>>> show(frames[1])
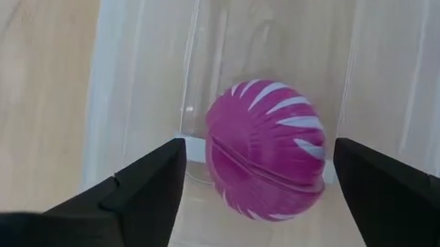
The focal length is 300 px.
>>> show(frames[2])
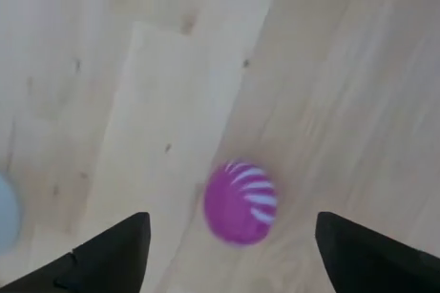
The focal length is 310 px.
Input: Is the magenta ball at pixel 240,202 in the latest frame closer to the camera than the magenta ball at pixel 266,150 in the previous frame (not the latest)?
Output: nope
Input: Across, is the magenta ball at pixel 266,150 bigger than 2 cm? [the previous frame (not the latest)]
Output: yep
